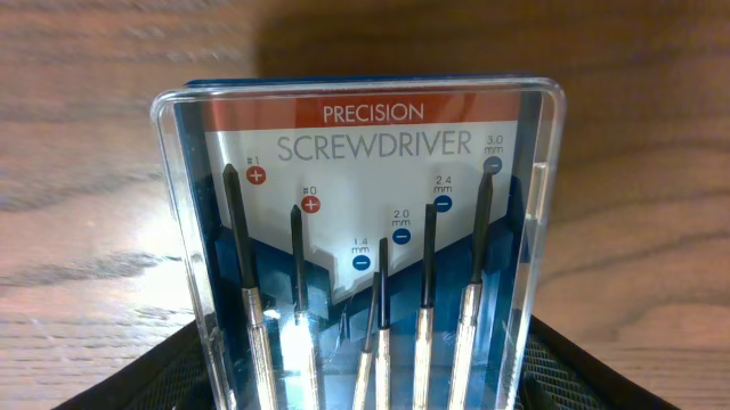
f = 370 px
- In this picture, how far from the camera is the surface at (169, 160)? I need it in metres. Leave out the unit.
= 0.067
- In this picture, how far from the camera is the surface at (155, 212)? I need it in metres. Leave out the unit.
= 0.103
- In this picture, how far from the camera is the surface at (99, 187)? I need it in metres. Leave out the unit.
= 0.100
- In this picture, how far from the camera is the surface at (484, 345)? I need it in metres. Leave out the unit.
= 0.082
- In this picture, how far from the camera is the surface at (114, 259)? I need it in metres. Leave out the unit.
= 0.108
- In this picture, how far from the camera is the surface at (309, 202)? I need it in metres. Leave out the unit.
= 0.072
